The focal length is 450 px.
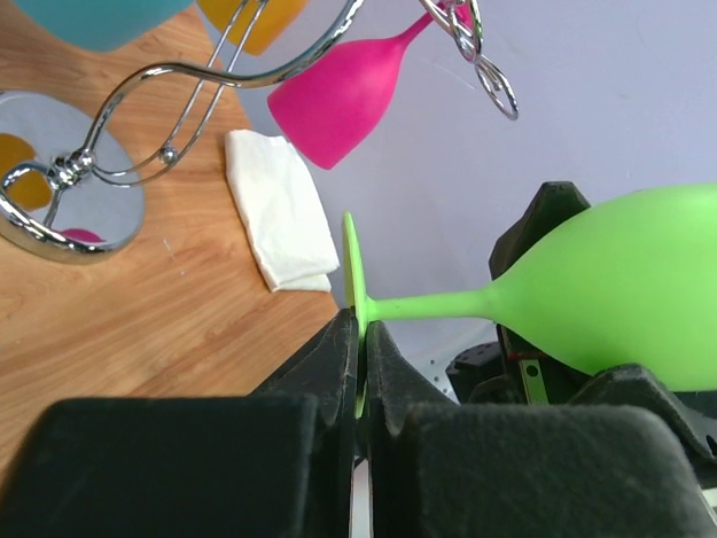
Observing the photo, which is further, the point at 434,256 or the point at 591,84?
the point at 434,256

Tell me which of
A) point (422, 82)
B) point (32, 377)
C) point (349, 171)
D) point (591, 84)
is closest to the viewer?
point (32, 377)

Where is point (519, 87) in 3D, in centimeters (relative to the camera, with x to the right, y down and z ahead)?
(23.5, -26.5, 64.9)

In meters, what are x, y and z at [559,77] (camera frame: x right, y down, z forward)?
(0.286, -0.273, 0.630)

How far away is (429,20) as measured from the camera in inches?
13.72

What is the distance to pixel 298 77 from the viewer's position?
0.370 meters

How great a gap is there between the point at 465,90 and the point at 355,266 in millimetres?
610

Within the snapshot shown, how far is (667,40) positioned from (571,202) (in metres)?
0.573

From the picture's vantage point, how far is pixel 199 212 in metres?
0.523

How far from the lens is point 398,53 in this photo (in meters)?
0.365

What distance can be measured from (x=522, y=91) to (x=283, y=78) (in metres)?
0.484

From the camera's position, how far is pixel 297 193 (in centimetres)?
70.6

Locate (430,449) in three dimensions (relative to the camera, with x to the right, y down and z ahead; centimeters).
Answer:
(0.5, 1.3, 3.2)

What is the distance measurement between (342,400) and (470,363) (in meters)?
0.287

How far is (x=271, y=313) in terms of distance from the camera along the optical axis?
57.2cm

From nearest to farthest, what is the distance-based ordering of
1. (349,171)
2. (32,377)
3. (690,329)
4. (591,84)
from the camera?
(690,329), (32,377), (591,84), (349,171)

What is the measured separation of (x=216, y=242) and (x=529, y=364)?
0.405m

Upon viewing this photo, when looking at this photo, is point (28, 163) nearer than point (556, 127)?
Yes

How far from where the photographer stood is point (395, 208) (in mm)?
744

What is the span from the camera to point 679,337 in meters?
0.148

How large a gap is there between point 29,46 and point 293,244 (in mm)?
363

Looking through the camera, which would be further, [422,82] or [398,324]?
[398,324]

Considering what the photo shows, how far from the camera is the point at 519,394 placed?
226mm
